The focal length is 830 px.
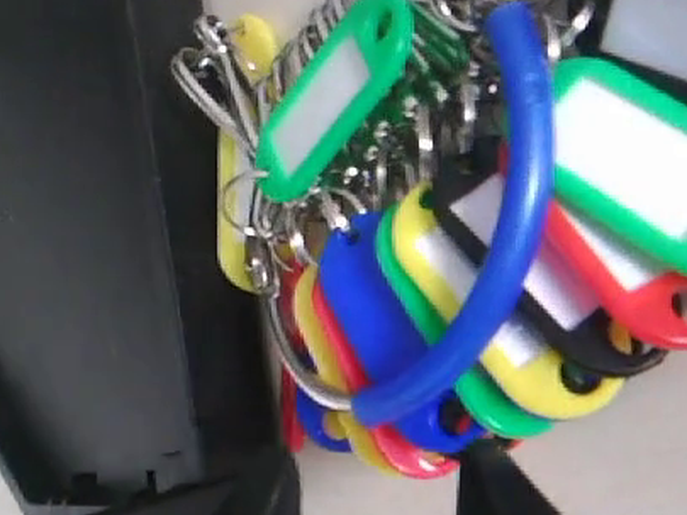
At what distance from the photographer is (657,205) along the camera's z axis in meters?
0.125

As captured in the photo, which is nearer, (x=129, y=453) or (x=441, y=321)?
(x=441, y=321)

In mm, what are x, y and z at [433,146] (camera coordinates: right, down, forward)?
(16, -20, 150)

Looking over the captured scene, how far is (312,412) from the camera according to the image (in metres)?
0.179

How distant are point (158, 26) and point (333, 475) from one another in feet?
0.392

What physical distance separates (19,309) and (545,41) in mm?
226

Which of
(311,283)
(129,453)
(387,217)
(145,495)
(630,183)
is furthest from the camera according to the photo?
(129,453)

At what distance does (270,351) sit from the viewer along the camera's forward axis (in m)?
0.215

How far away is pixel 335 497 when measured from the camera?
0.638ft

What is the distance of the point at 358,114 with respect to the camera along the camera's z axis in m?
0.161

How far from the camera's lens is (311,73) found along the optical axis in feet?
0.571

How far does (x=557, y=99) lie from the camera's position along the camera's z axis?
0.136 meters

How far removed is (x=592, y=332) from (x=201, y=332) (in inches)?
4.11

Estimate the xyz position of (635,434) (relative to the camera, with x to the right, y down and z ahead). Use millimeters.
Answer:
(49, 30, 139)

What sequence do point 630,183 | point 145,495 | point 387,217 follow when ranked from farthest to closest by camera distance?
1. point 145,495
2. point 387,217
3. point 630,183

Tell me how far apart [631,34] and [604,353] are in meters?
0.052

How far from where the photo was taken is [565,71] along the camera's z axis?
0.137 m

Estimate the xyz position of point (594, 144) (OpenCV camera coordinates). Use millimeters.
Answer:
(40, -18, 131)

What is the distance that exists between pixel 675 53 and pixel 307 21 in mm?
95

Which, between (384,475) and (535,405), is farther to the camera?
(384,475)

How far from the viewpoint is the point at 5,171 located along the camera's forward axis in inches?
12.02

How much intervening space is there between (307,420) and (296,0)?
10.0cm

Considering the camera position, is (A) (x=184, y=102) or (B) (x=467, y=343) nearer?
(B) (x=467, y=343)
